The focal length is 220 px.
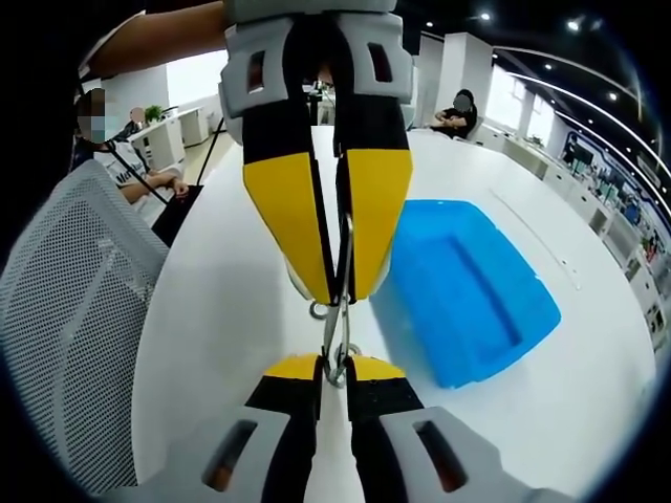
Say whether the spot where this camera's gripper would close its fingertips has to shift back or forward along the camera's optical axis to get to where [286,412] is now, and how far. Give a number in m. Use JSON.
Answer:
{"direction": "back", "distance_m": 0.068}

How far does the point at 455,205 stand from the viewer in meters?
0.215

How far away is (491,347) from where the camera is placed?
14.7 cm

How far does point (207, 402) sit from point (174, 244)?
0.192 meters

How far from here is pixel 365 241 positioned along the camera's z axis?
0.065 metres

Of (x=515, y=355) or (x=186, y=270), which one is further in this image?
(x=186, y=270)

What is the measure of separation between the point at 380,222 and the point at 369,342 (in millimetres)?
119

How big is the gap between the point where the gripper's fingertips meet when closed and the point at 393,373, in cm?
4.8

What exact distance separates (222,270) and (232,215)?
3.86 inches

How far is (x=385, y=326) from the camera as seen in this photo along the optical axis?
16.6 centimetres

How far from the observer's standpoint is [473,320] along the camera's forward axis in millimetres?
167

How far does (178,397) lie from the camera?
105 mm

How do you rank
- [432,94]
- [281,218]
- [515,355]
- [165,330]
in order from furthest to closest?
[432,94], [165,330], [515,355], [281,218]

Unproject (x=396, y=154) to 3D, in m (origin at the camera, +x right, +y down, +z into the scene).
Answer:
(0.018, -0.031, 0.061)

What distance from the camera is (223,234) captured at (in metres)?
0.234

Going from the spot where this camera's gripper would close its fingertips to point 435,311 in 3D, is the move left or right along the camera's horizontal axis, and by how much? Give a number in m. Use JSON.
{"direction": "right", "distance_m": 0.059}

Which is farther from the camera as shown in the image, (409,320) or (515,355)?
(409,320)

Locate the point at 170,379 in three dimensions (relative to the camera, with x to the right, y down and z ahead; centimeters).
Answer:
(-12.8, 9.5, 11.3)

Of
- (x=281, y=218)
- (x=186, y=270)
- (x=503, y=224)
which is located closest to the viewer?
(x=281, y=218)

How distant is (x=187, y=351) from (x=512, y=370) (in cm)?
27.3

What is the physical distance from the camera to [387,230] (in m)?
0.064

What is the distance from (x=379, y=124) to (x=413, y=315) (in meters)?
0.145

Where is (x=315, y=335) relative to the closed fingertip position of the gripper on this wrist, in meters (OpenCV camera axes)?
(-0.021, -0.002, 0.032)

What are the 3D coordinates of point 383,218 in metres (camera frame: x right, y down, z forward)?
(0.013, -0.011, 0.064)

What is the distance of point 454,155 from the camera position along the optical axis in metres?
0.546

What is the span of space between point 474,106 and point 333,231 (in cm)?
246.5

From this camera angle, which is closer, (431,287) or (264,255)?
(431,287)
